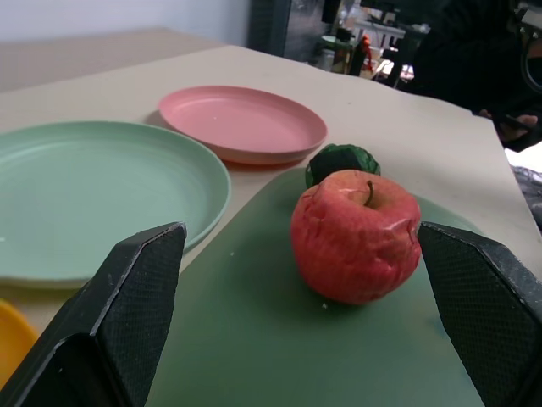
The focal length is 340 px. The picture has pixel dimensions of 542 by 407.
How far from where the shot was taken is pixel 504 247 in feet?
0.237

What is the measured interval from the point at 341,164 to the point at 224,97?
0.263 m

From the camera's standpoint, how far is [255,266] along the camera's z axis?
0.224 m

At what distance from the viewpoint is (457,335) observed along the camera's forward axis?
0.081 metres

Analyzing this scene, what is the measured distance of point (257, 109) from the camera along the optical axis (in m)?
0.461

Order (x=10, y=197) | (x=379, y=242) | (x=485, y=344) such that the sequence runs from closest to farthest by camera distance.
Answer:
(x=485, y=344), (x=379, y=242), (x=10, y=197)

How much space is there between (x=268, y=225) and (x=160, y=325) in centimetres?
18.4

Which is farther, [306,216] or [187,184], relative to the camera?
[187,184]

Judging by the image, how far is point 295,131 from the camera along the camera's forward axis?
42.3cm

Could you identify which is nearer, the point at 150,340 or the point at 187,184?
the point at 150,340

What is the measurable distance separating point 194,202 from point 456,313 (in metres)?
0.217

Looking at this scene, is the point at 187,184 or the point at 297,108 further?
the point at 297,108

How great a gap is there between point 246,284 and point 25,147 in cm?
22.6

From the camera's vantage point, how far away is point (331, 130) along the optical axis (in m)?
0.459

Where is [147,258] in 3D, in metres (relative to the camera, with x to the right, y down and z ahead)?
(-0.028, 0.012, 0.075)

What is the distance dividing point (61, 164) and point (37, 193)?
4.2 centimetres

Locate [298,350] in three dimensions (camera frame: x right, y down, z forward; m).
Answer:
(0.015, 0.078, 0.179)

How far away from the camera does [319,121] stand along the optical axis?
0.417 metres

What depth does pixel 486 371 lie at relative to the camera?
70 millimetres

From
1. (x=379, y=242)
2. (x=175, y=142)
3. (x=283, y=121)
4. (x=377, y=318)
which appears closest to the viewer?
(x=379, y=242)

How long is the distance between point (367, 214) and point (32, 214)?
8.85 inches

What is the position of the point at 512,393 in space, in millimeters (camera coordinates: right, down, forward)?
(47, 36, 63)

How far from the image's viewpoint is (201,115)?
0.411 m
